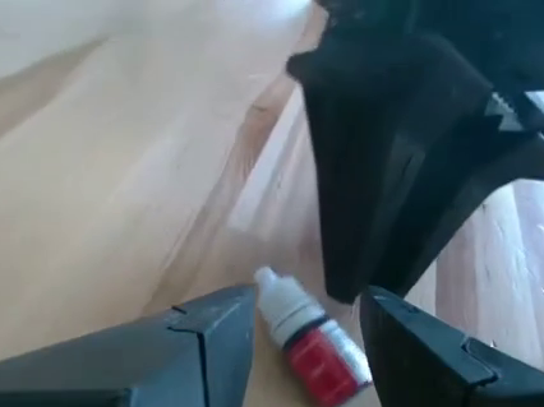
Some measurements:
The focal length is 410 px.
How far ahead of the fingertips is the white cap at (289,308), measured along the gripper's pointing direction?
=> 1.5 centimetres
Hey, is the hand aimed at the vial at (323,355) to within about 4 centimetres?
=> yes
